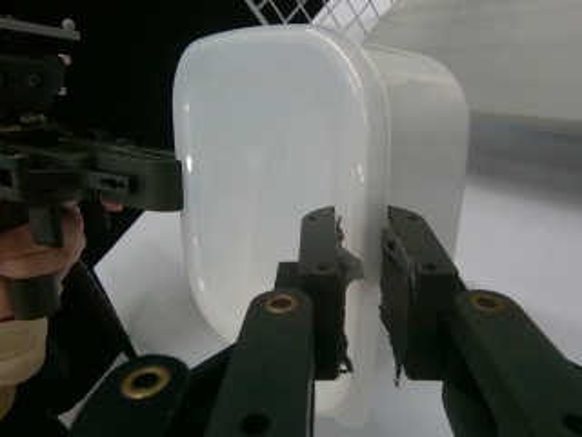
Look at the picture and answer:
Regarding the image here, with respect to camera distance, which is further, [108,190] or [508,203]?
[508,203]

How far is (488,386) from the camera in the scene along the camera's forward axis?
0.053 meters

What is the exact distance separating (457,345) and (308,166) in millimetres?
78

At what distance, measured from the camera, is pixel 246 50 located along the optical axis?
139mm

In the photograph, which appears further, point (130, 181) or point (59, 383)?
point (59, 383)

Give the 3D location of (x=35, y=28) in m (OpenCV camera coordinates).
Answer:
(-0.125, -0.093, 0.204)

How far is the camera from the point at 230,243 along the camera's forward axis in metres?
0.179

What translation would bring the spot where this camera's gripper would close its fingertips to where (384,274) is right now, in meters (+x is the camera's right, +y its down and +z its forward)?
(0.005, 0.006, -0.013)

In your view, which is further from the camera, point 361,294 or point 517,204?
point 517,204

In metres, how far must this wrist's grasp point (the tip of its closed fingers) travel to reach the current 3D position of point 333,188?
0.020

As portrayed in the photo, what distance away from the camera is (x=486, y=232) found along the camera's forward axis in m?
0.222

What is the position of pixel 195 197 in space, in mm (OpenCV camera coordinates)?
(-45, -10, 191)

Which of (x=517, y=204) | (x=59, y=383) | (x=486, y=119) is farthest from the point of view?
(x=59, y=383)

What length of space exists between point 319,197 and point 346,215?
0.90 inches

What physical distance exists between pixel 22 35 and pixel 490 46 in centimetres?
29.9

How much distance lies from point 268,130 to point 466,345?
0.341ft

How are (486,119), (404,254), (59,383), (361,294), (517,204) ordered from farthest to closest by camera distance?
(59,383) > (486,119) > (517,204) > (361,294) > (404,254)

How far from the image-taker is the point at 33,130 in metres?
0.206

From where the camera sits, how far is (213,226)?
0.186 metres

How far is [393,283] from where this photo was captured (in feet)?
0.294

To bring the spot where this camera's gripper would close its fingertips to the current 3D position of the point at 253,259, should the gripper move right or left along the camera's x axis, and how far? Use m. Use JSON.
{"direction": "left", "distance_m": 0.035}

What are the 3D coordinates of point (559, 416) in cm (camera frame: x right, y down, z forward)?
(3.1, 2.3, 4.3)

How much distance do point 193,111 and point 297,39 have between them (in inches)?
3.09

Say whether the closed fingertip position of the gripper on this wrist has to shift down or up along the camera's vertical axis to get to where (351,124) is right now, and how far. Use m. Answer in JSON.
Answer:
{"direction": "up", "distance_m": 0.032}

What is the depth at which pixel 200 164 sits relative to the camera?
7.18 inches

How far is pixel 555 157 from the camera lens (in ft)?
0.723

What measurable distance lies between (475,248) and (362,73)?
16.1 centimetres
